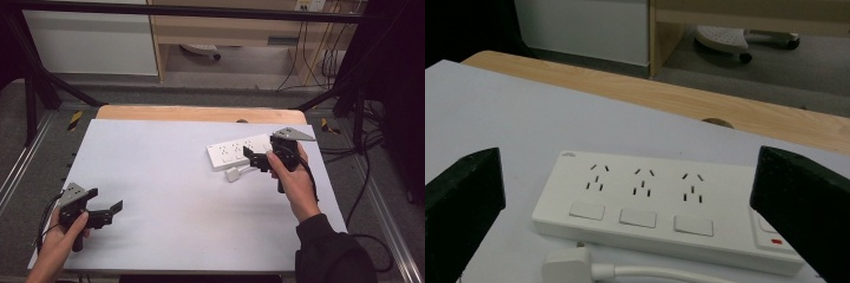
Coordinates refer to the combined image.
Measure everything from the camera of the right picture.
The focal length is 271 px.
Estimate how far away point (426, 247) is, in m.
0.06
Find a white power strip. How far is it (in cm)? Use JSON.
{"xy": [664, 208], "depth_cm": 22.8}
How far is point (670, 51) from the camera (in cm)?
172.7
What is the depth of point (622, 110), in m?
0.37
